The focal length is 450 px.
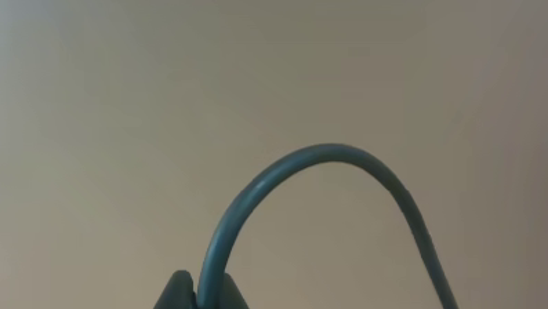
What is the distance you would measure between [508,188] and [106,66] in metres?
0.503

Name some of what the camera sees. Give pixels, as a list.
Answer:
- thin cable [326, 153]

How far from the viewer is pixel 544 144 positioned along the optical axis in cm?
53.8

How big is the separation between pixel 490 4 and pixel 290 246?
1.219ft

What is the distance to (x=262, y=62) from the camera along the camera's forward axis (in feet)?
1.721

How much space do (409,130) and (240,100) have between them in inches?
7.81

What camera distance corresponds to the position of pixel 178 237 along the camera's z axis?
25.29 inches

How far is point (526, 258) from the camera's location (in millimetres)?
601

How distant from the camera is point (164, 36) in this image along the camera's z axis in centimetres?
52.1

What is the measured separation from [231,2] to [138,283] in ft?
1.477

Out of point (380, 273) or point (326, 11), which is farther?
point (380, 273)

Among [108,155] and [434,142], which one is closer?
[434,142]

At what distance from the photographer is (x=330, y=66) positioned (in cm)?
52.1

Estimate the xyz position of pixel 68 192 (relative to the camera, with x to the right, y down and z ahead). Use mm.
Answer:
(-304, 57, 629)

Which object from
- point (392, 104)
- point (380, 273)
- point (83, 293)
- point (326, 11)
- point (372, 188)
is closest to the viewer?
point (326, 11)

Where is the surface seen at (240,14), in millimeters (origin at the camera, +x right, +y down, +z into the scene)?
(-38, -160, 503)

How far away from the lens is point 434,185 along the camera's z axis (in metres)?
0.572

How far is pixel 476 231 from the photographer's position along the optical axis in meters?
0.593
